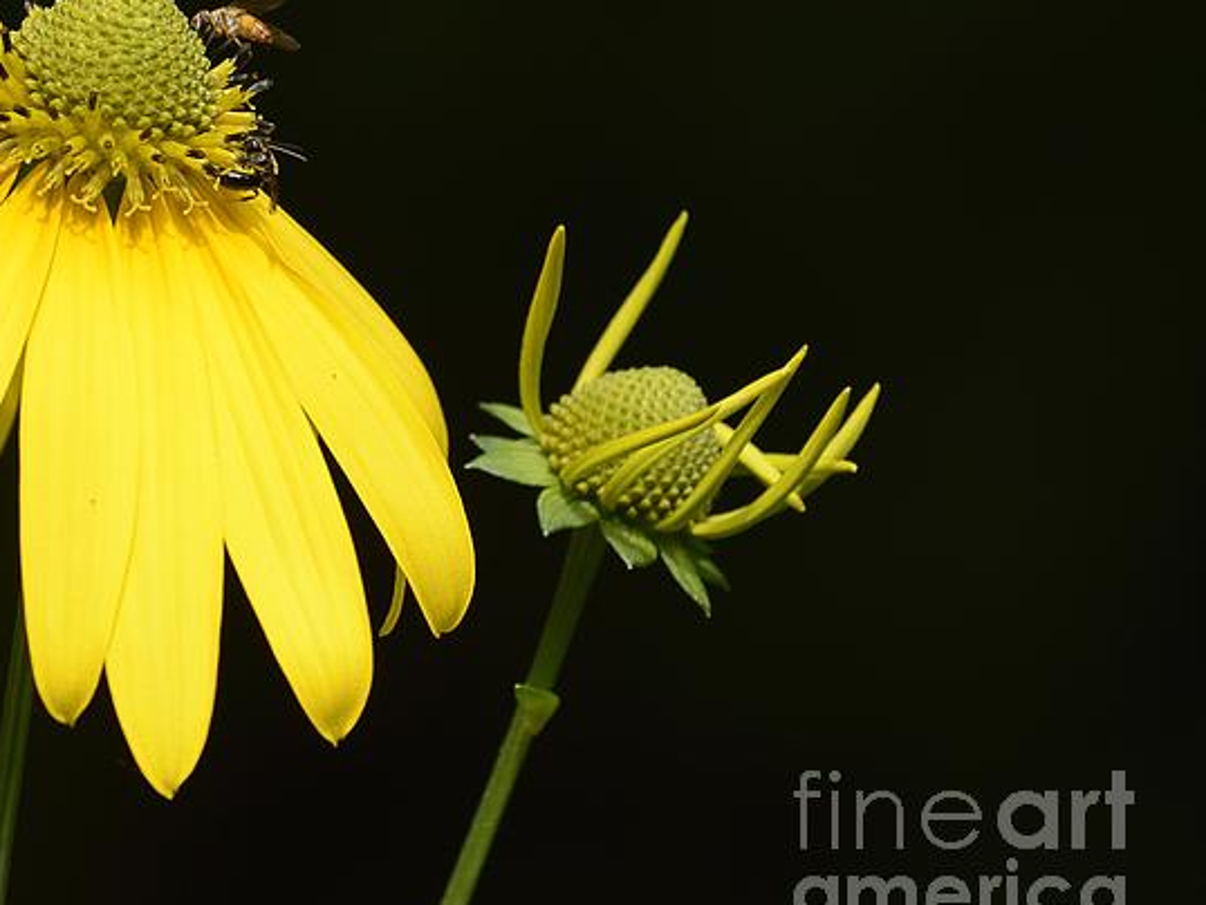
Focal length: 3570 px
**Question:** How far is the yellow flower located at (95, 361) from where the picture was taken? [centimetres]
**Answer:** The camera is 28.5 centimetres from the yellow flower located at (95, 361).

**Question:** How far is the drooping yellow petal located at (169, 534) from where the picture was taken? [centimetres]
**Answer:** The camera is 27.3 centimetres from the drooping yellow petal located at (169, 534).

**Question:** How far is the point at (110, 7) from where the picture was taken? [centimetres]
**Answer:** The camera is 30.9 centimetres from the point at (110, 7).

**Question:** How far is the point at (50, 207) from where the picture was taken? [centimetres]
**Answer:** The camera is 30.2 centimetres from the point at (50, 207).

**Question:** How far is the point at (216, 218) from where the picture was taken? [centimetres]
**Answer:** The camera is 30.9 centimetres from the point at (216, 218).

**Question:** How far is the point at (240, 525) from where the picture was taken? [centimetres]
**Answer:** The camera is 27.8 centimetres from the point at (240, 525).

